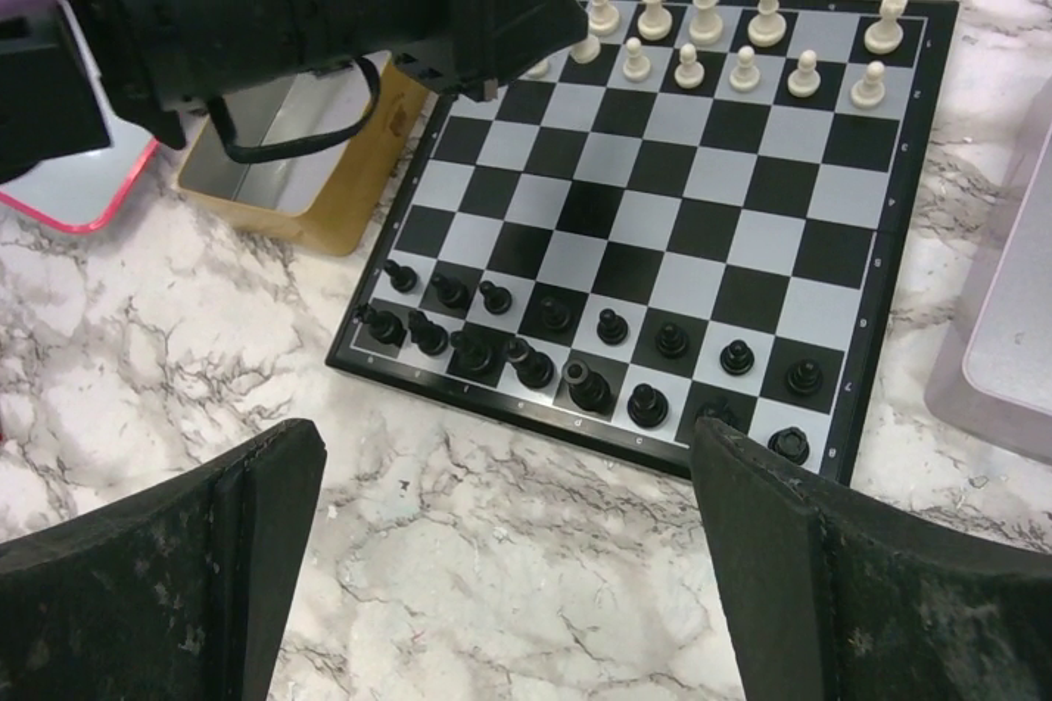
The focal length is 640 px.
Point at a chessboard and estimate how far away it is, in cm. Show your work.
Location: (628, 280)
Opposite edges: (419, 148), (900, 258)
Size in the image = sqrt((900 - 419)^2 + (258 - 148)^2) = 493 px
True size: about 27.8 cm
Depth = focal length * true size / size in the image = 640 * 27.8 / 493 = 36.1 cm
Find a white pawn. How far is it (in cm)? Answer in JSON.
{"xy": [805, 78], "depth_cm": 33.5}
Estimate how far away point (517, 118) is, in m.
0.390
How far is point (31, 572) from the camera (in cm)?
6.5
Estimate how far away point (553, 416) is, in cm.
32.6
